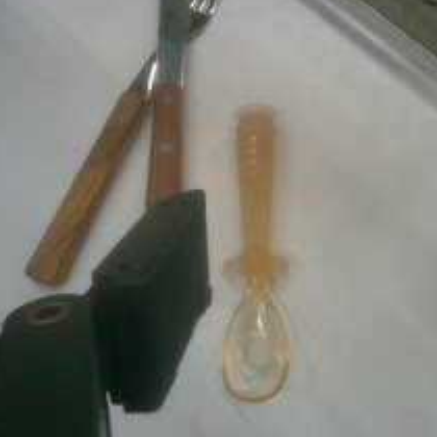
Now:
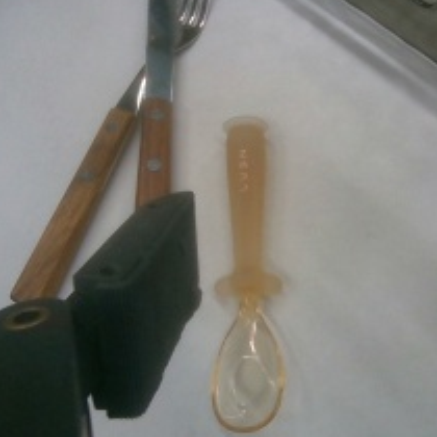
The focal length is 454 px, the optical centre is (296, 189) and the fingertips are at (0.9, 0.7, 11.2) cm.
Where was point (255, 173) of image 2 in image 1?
[264, 159]
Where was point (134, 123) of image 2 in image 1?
[145, 107]
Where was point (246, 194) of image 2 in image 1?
[255, 179]
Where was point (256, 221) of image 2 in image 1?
[265, 206]
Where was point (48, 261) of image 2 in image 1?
[62, 238]
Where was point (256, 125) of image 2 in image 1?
[266, 113]
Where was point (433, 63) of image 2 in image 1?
out of view
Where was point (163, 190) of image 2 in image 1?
[174, 174]
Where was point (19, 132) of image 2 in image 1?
[30, 111]
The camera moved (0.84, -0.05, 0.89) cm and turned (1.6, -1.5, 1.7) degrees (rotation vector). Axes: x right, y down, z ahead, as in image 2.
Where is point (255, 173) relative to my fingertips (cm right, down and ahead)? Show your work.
Match in image 1: (264, 159)
Lens distortion: small
With the camera's turn undone = (264, 159) rotated by (-1.6, 1.5, -1.7) degrees = (275, 173)
Disparity in x = 275 - 255 = 20 px
Pixels from centre = 275 - 296 = -21 px
Depth = (focal length * move right - pixels from centre * move ahead) / disparity = (454 * 0.84 - (-21) * 0.89) / 20 = (381.36 - (-18.69)) / 20 = 400.05 / 20 = 20.0 cm
Right of the camera = (x - centre x) * depth / focal length = (255 - 296) * 20.0 / 454 = -1.8 cm
Down from the camera = (y - centre y) * depth / focal length = (173 - 189) * 20.0 / 454 = -0.7 cm
From the fingertips = (right, down, depth) - fingertips = (-1.8, -0.7, 20.0) - (0.9, 0.7, 11.2) = (-2.7, -1.4, 8.8) cm
Between the fingers? no
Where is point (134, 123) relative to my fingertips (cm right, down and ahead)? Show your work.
Match in image 1: (145, 107)
Lens distortion: small
With the camera's turn undone = (145, 107) rotated by (-1.6, 1.5, -1.7) degrees = (157, 125)
Disparity in x = 157 - 134 = 23 px
Pixels from centre = 157 - 296 = -139 px
Depth = (focal length * move right - pixels from centre * move ahead) / disparity = (454 * 0.84 - (-139) * 0.89) / 23 = (381.36 - (-123.71)) / 23 = 505.07 / 23 = 22.0 cm
Right of the camera = (x - centre x) * depth / focal length = (134 - 296) * 22.0 / 454 = -7.9 cm
Down from the camera = (y - centre y) * depth / focal length = (123 - 189) * 22.0 / 454 = -3.2 cm
From the fingertips = (right, down, depth) - fingertips = (-7.9, -3.2, 22.0) - (0.9, 0.7, 11.2) = (-8.8, -3.9, 10.8) cm
Between the fingers? no
